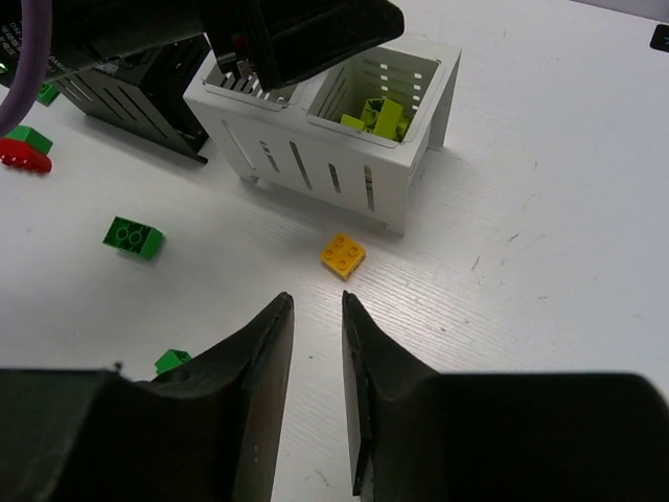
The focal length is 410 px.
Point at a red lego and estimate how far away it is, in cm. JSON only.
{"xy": [17, 154], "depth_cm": 45.7}
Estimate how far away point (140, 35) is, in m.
0.200
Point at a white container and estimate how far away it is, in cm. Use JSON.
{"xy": [284, 136], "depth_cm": 30.9}
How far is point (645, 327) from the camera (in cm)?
34.2
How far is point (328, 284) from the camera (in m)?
0.391
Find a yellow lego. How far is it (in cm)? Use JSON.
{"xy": [342, 256], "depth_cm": 37.8}
